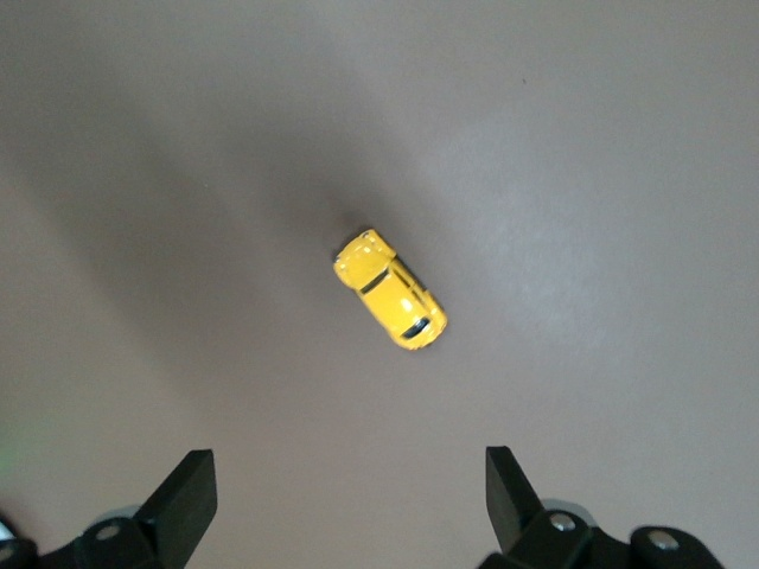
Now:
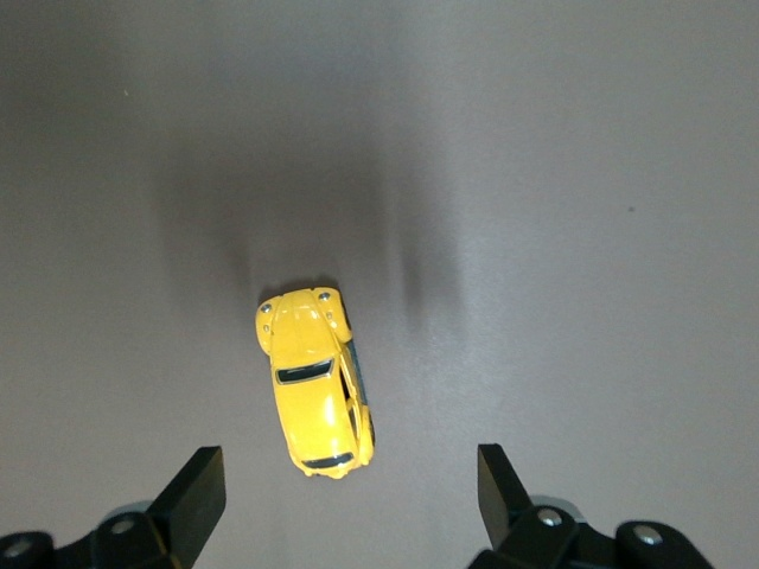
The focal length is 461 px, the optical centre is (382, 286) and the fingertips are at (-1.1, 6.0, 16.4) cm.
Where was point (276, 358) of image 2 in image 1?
[356, 284]
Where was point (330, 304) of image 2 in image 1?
[371, 238]
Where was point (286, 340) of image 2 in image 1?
[356, 271]
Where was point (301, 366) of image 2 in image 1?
[371, 280]
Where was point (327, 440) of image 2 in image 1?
[407, 314]
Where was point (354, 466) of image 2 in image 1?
[435, 328]
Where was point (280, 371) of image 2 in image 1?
[361, 289]
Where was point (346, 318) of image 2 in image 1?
[386, 242]
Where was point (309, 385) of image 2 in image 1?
[380, 287]
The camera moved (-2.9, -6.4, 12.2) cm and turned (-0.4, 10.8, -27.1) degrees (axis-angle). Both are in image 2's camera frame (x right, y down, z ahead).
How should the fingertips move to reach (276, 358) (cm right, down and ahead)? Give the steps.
Match in image 1: (356, 284)
Lens distortion: small
Corrected for the turn = (356, 284) rotated by (0.4, -10.8, 27.1) degrees = (275, 248)
Parallax in y = 248 - 358 = -110 px
Pixels from centre = 248 - 286 = -38 px
Depth = (focal length * move down - pixels from centre * move ahead) / parallax = (461 * (-6.4) - (-38) * 12.2) / (-110) = (-2950.4 - (-463.6)) / (-110) = -2486.8 / (-110) = 22.6 cm
Right of the camera = (x - centre x) * depth / focal length = (276 - 382) * 22.6 / 461 = -5.2 cm
Down from the camera = (y - centre y) * depth / focal length = (358 - 286) * 22.6 / 461 = 3.5 cm
Offset = (right, down, depth) - fingertips = (-5.2, 3.5, 22.6) - (-1.1, 6.0, 16.4) = (-4.1, -2.5, 6.2) cm
Is that point where the fingertips would close? no
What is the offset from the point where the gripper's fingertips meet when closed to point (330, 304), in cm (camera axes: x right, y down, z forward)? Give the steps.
Match in image 1: (371, 238)
Lens distortion: small
Corrected for the turn = (371, 238) rotated by (0.4, -10.8, 27.1) degrees = (310, 214)
Parallax in y = 214 - 304 = -90 px
Pixels from centre = 214 - 286 = -72 px
Depth = (focal length * move down - pixels from centre * move ahead) / parallax = (461 * (-6.4) - (-72) * 12.2) / (-90) = (-2950.4 - (-878.4)) / (-90) = -2072 / (-90) = 23.0 cm
Right of the camera = (x - centre x) * depth / focal length = (330 - 382) * 23.0 / 461 = -2.6 cm
Down from the camera = (y - centre y) * depth / focal length = (304 - 286) * 23.0 / 461 = 0.9 cm
Offset = (right, down, depth) - fingertips = (-2.6, 0.9, 23.0) - (-1.1, 6.0, 16.4) = (-1.5, -5.1, 6.6) cm
Is that point where the fingertips would close? no
